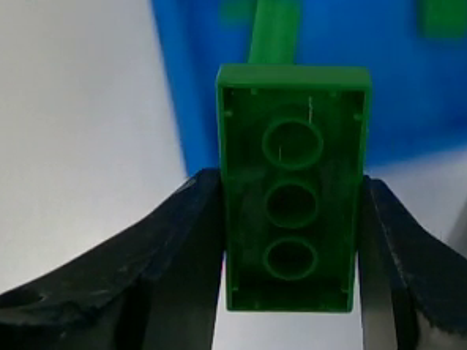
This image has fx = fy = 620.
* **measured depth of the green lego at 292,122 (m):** 0.127
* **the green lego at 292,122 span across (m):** 0.030
